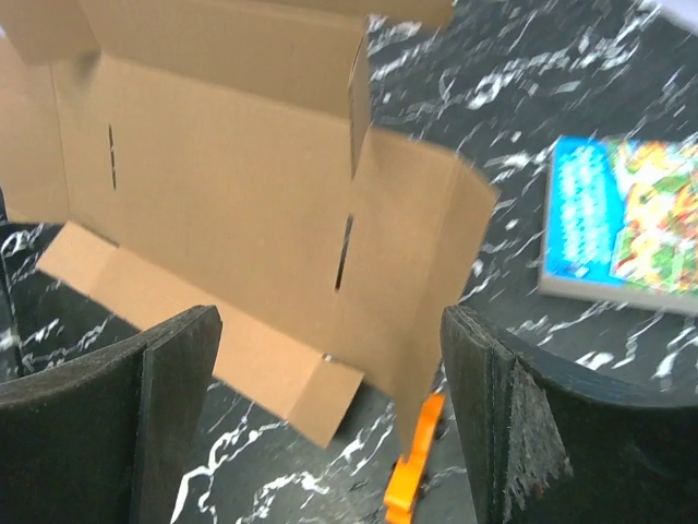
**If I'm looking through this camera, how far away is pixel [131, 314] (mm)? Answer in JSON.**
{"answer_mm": 392}

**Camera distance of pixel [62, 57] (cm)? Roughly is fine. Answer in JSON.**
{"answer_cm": 35}

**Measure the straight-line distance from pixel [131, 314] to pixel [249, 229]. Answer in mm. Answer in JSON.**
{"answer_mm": 151}

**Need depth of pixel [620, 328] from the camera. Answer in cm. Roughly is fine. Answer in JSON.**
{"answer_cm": 30}

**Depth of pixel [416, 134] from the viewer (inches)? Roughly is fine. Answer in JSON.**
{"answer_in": 16}

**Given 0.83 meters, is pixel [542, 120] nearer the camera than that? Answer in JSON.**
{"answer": true}

